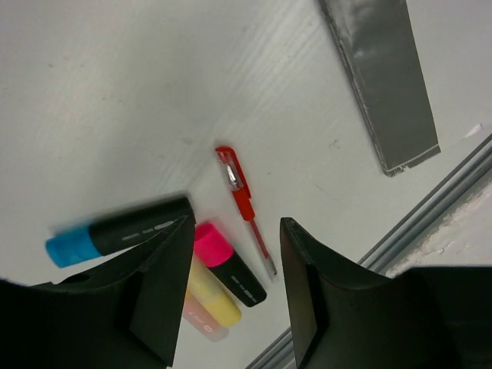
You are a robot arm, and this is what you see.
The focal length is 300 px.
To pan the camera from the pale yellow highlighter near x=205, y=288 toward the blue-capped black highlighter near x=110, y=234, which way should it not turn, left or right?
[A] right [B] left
[A] right
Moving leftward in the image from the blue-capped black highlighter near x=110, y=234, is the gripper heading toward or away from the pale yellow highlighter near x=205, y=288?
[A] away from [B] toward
[A] away from
